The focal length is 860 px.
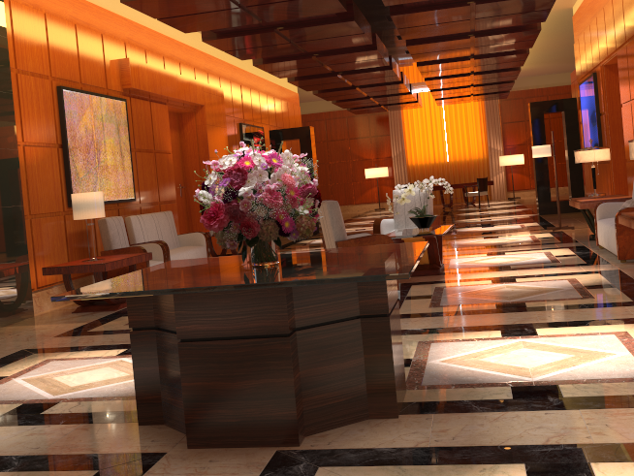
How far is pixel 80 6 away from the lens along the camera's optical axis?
10.9 metres

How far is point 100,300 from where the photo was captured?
30.3 feet

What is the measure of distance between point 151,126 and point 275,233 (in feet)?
30.3

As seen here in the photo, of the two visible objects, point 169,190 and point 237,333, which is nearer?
point 237,333

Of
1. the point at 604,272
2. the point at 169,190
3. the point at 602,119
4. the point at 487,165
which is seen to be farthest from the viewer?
the point at 487,165

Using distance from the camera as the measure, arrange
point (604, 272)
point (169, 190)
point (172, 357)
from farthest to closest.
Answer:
point (169, 190) > point (604, 272) > point (172, 357)

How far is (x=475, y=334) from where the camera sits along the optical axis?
6.03m

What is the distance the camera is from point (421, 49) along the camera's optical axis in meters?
14.8

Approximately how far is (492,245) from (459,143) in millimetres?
18365

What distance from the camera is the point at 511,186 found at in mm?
30523

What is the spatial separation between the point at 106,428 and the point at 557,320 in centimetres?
344

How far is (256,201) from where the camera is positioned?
4181mm

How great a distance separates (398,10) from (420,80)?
1680 centimetres

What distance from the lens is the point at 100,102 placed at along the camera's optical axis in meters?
11.1

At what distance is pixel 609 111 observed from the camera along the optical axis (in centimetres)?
1417

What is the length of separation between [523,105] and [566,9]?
1308cm

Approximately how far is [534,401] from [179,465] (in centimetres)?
173

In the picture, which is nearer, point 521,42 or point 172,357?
point 172,357

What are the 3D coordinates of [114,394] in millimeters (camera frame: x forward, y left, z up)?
(5114, 1207, -931)

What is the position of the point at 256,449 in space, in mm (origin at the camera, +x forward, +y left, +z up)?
(3813, 268, -929)

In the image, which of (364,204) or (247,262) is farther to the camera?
(364,204)

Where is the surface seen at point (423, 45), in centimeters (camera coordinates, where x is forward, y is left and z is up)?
(1430, -177, 322)

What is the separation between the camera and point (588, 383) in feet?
14.7
